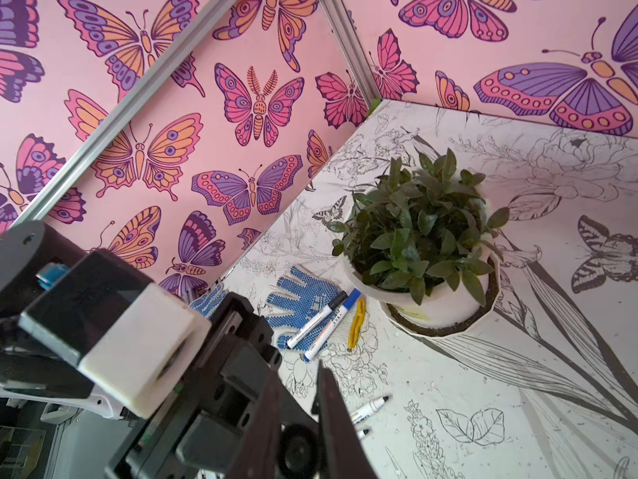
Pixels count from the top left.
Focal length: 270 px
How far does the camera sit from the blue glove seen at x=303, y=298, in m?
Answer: roughly 0.522 m
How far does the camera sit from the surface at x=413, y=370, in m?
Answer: roughly 0.371 m
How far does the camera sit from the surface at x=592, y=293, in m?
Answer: roughly 0.322 m
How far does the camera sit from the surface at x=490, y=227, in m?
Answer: roughly 0.237 m
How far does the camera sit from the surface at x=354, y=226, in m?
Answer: roughly 0.295 m
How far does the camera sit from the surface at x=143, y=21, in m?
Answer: roughly 0.463 m
